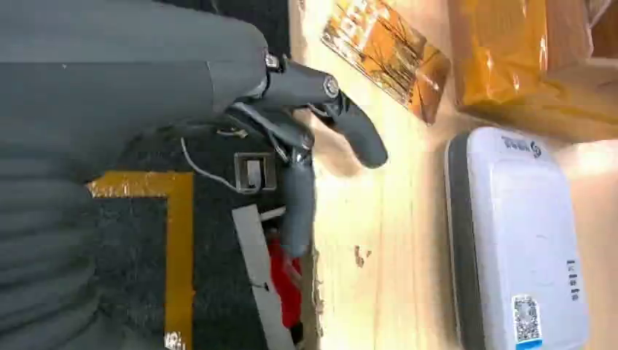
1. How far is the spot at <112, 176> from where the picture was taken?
69.0 centimetres
